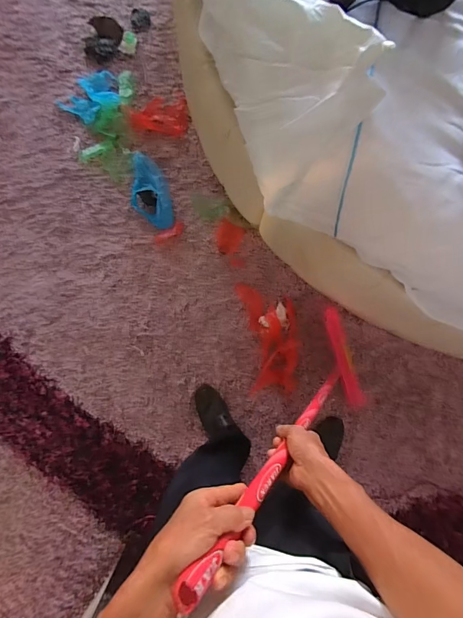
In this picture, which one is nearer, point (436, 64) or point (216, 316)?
point (436, 64)

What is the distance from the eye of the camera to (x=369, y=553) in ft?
1.191

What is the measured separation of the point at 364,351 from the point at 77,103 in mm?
1274

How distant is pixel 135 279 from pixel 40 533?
33.72 inches

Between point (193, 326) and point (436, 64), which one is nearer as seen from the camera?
point (436, 64)

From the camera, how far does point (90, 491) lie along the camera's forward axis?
3.660 feet

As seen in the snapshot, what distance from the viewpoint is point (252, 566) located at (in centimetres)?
36.0

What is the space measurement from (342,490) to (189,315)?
82.4cm

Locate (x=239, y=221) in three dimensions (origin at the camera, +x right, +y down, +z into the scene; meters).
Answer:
(0.027, -0.296, 1.180)

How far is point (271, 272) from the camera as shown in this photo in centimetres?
118.3

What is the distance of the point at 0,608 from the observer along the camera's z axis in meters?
1.081

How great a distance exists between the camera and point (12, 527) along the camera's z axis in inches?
43.49

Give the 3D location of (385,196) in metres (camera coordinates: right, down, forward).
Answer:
(0.307, -0.224, 0.696)

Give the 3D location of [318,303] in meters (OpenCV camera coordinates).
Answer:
(0.290, -0.017, 1.164)

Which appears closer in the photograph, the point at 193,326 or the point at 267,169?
the point at 267,169

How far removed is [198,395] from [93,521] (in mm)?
518

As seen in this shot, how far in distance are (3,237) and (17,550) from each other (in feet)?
3.258

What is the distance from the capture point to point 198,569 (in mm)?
289

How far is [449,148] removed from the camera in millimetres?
685

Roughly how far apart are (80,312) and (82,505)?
0.615 meters

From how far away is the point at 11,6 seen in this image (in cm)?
120.3
